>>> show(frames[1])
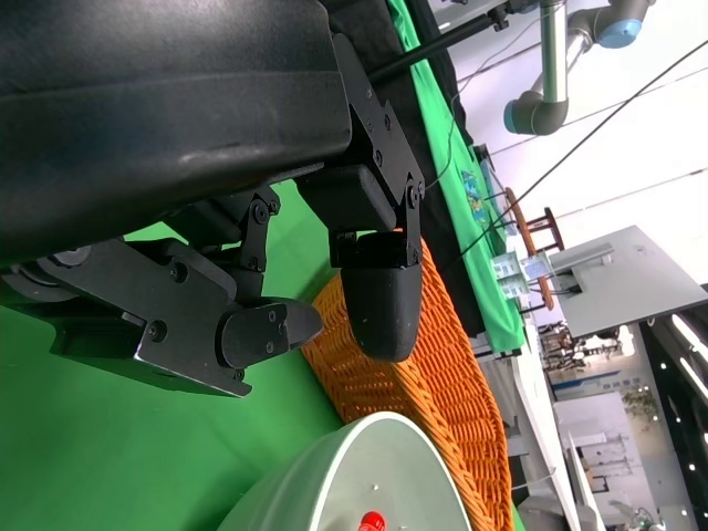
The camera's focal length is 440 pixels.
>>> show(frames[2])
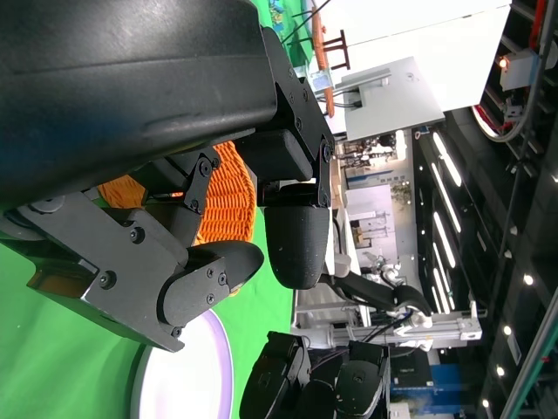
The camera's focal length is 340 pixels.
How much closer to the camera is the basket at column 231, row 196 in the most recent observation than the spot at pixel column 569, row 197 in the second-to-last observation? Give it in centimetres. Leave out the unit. 139
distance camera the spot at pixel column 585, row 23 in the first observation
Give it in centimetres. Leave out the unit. 143
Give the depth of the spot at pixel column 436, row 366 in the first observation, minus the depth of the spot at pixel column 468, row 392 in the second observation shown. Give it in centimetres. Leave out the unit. -520
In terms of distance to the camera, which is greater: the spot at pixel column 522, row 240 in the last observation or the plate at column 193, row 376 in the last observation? spot at pixel column 522, row 240 in the last observation
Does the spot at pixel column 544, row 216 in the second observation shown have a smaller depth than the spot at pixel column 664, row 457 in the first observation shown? Yes.
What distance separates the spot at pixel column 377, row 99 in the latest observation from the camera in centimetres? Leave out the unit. 138
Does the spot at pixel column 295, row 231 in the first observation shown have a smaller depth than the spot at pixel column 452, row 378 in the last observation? Yes.
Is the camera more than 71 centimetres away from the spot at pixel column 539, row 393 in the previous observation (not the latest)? Yes.
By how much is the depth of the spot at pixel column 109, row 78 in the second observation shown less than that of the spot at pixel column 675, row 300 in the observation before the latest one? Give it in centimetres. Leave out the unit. 111
